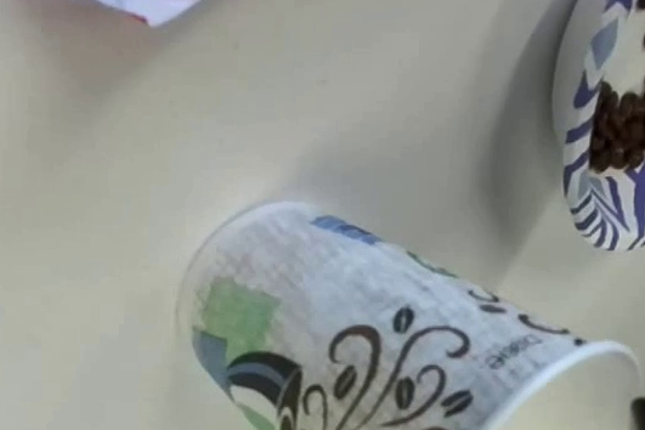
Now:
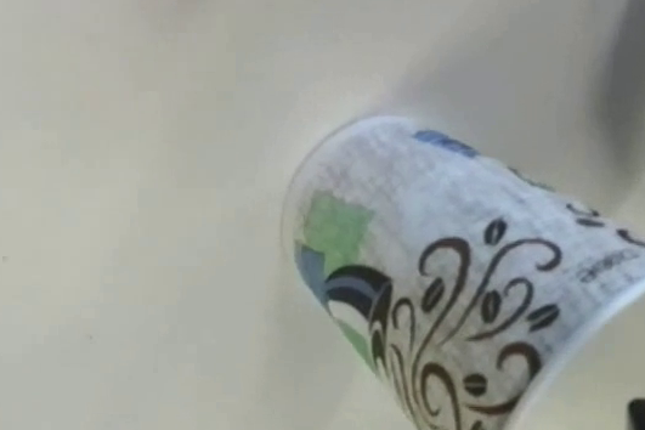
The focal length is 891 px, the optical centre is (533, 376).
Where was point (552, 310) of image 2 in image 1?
[465, 396]
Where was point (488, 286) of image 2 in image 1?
[401, 373]
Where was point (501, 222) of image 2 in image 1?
[408, 310]
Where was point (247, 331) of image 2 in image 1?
[140, 416]
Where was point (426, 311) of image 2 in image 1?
[339, 398]
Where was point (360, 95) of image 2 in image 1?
[257, 183]
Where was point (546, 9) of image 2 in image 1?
[433, 99]
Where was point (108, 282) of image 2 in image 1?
out of view
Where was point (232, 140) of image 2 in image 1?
[130, 230]
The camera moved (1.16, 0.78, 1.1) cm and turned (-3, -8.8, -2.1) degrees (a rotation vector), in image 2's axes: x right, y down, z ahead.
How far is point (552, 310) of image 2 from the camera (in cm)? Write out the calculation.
In image 1: (465, 396)
Lens distortion: small
Corrected for the turn = (465, 396) rotated by (3, 8.8, 2.1) degrees = (602, 349)
Disparity in x = 602 − 552 = 50 px
Pixels from centre = 602 − 533 = 69 px
Depth = (focal length × move right − pixels from centre × move ahead) ÷ disparity = (891 × 1.16 − 69 × 1.1) ÷ 50 = (1033.56 − 75.9) ÷ 50 = 957.66 ÷ 50 = 19.2 cm
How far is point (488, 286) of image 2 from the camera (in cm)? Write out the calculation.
In image 1: (401, 373)
Lens distortion: small
Corrected for the turn = (401, 373) rotated by (3, 8.8, 2.1) degrees = (540, 324)
Disparity in x = 540 − 488 = 52 px
Pixels from centre = 540 − 533 = 7 px
Depth = (focal length × move right − pixels from centre × move ahead) ÷ disparity = (891 × 1.16 − 7 × 1.1) ÷ 52 = (1033.56 − 7.7) ÷ 52 = 1025.86 ÷ 52 = 19.7 cm
